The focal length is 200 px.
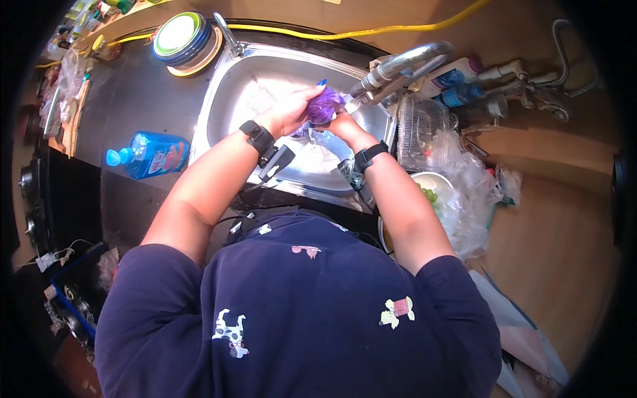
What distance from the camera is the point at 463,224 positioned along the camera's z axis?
1.681ft

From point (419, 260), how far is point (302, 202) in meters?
0.398

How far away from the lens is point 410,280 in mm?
210

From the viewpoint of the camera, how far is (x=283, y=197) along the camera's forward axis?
58.5 centimetres

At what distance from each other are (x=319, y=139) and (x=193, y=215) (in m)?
0.556

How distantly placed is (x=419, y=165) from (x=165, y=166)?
2.373 feet

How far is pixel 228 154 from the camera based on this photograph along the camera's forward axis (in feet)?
0.860

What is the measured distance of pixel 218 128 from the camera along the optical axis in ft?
1.944

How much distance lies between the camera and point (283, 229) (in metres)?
0.317

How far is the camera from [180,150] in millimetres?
477

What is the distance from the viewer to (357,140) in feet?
1.238

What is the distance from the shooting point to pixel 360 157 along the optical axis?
0.372 metres

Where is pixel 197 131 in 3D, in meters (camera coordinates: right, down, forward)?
(-0.354, -0.211, 0.515)

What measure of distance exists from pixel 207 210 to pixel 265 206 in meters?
0.335

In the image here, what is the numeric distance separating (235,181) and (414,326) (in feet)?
0.958

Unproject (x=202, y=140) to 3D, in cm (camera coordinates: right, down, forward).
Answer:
(-33.6, -18.1, 52.2)

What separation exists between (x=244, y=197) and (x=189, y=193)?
0.366 metres

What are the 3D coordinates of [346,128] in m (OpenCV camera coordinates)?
(0.061, -0.145, 0.385)
